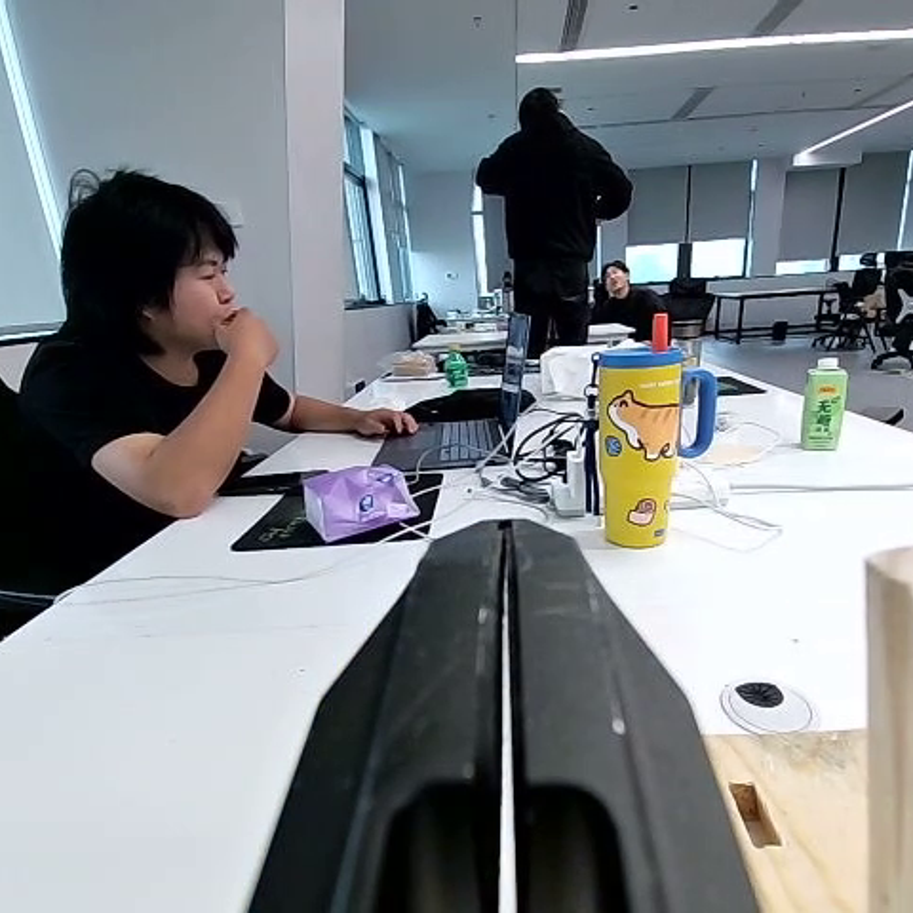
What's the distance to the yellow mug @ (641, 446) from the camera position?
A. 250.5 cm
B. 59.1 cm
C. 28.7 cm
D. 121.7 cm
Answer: B
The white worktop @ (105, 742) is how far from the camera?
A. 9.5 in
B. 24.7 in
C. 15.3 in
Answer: C
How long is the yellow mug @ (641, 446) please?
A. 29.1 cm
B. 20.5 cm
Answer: B
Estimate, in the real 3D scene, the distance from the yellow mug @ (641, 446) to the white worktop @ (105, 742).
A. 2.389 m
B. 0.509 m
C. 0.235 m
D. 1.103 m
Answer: B
